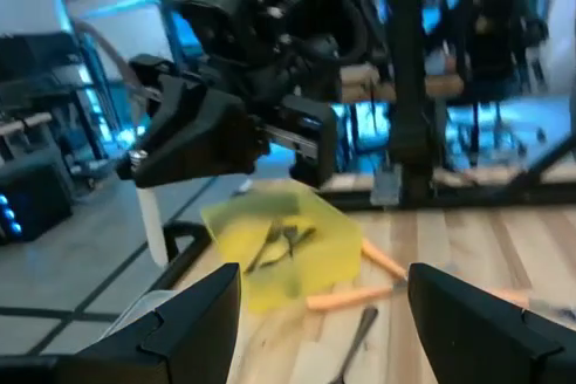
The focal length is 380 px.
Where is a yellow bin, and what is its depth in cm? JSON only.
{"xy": [279, 230], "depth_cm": 67.7}
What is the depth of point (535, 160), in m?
0.603
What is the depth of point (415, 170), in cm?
66.0
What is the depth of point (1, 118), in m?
3.145
